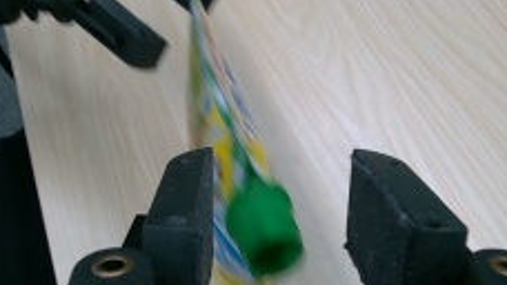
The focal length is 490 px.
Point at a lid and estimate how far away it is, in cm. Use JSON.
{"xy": [261, 212], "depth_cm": 12.8}
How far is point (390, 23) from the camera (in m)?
0.417
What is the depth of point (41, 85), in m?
0.384
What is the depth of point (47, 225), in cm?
32.8
